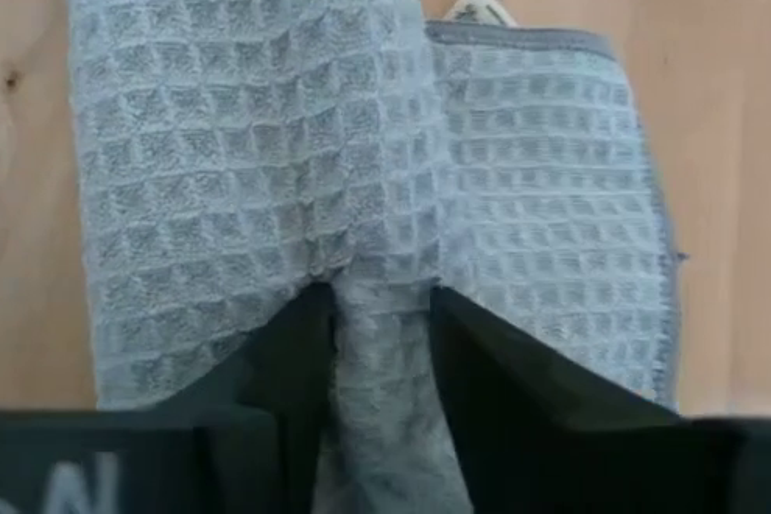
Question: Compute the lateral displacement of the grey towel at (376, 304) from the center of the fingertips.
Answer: Left 0.1 centimeters.

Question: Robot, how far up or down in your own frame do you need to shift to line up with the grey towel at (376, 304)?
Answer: Up 0.6 centimeters.

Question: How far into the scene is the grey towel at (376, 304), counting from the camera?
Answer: Approximately 10.3 centimeters.

